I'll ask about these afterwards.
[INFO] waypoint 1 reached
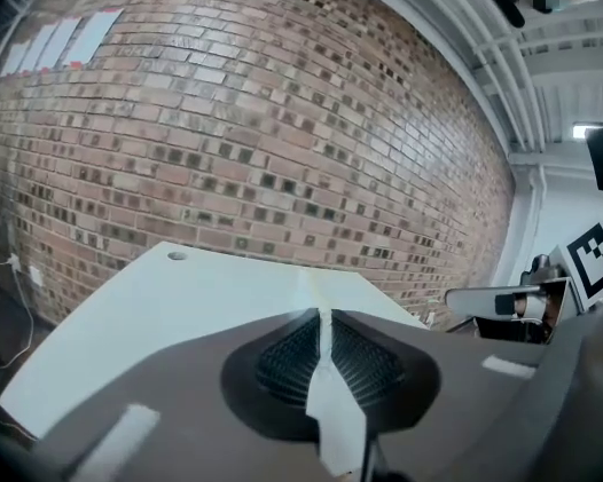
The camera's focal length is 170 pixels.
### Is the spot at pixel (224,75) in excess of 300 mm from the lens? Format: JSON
{"value": true}

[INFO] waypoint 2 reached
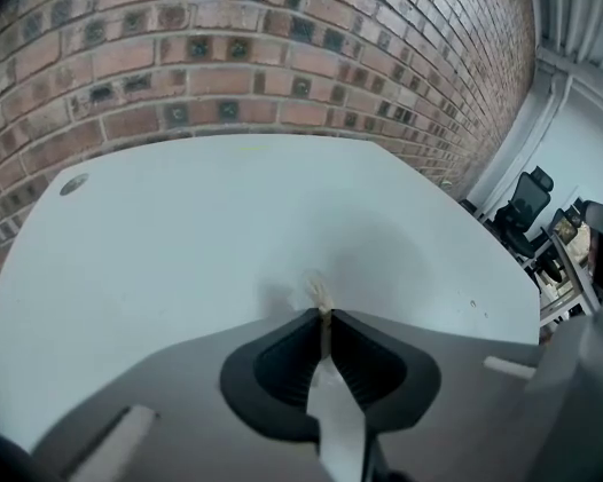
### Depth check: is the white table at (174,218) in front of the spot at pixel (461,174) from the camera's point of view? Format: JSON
{"value": true}

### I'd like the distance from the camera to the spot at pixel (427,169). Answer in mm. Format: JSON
{"value_mm": 800}

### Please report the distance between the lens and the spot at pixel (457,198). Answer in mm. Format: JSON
{"value_mm": 1754}

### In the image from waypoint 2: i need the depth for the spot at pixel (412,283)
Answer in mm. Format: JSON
{"value_mm": 149}

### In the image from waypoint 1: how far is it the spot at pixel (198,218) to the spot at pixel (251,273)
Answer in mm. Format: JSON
{"value_mm": 264}

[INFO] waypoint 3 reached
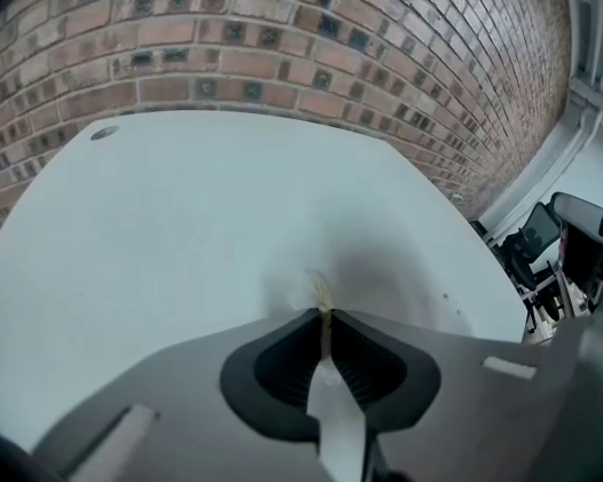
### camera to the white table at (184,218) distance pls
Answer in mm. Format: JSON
{"value_mm": 142}

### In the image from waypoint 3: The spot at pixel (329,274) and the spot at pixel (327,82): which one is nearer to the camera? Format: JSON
{"value": "spot at pixel (329,274)"}

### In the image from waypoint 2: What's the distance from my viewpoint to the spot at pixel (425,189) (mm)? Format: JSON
{"value_mm": 304}

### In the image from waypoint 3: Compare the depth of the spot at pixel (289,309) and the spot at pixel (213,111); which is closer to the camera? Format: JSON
{"value": "spot at pixel (289,309)"}

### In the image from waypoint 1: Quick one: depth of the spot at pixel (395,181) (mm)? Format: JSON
{"value_mm": 734}

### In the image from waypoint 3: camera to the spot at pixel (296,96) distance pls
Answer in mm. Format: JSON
{"value_mm": 330}

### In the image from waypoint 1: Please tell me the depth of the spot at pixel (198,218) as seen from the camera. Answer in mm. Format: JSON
{"value_mm": 558}

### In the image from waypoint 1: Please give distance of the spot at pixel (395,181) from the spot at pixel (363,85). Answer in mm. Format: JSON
{"value_mm": 481}

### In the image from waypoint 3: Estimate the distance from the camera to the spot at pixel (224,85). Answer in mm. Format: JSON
{"value_mm": 271}

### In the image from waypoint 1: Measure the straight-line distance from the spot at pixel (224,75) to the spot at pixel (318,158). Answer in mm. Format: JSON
{"value_mm": 464}

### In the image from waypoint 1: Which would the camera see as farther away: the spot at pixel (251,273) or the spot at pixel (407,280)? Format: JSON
{"value": "spot at pixel (407,280)"}

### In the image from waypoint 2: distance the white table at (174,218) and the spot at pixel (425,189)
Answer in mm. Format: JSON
{"value_mm": 430}

